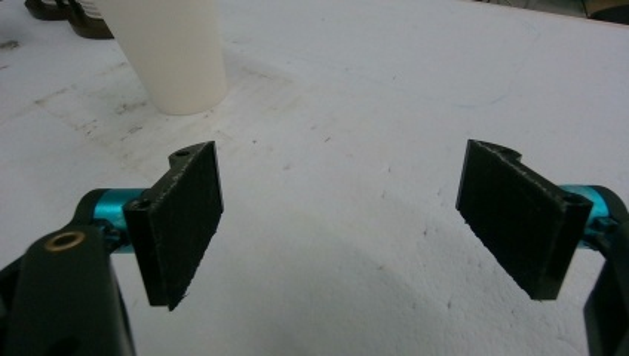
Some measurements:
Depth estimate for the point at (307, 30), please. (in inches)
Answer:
12 inches
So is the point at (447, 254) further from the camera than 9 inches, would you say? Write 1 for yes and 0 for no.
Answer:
0
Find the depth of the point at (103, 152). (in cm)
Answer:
20 centimetres
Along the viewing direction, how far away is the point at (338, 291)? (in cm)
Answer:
13 centimetres
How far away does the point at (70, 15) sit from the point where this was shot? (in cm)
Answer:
33 centimetres
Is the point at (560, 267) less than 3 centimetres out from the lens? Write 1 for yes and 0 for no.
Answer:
0
